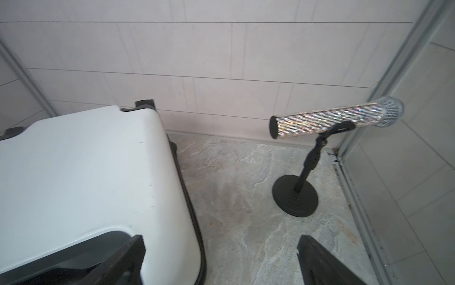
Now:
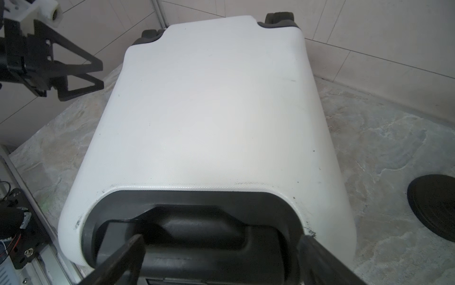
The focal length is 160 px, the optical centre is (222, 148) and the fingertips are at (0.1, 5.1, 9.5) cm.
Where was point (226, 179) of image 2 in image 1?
[69, 236]
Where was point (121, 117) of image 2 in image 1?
out of view
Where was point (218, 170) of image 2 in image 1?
[62, 231]
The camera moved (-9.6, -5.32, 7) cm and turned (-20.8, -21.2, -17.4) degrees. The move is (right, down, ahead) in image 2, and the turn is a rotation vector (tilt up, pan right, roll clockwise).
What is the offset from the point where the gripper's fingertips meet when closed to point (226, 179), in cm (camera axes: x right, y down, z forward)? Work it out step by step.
Match in image 1: (69, 236)
Lens distortion: small
Without the rotation = (69, 236) rotated by (20.8, 21.2, 17.4) degrees = (155, 133)
Parallax in x = 155 - 226 = -71 px
Pixels from centre = 155 - 222 = -67 px
Depth = (focal length · move right - pixels from centre · move ahead) / parallax = (160 · (-9.6) - (-67) · 7) / (-71) = (-1536 - (-469)) / (-71) = -1067 / (-71) = 15.0 cm
Right of the camera ≈ 0.4 cm
Down from the camera ≈ 2.7 cm
From the fingertips = (right, down, depth) - fingertips = (0.4, 2.7, 15.0) - (0.1, 5.1, 9.5) = (0.3, -2.4, 5.5) cm
Would closing now pinch that exact spot? no
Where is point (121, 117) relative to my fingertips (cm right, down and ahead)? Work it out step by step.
Match in image 1: out of view, so can't triangulate
Estimated depth ≈ 20.2 cm
Right of the camera ≈ -12.7 cm
Down from the camera ≈ -3.7 cm
From the fingertips = (right, down, depth) - fingertips = (-12.7, -3.7, 20.2) - (0.1, 5.1, 9.5) = (-12.8, -8.8, 10.7) cm
Would closing now pinch that exact spot? no
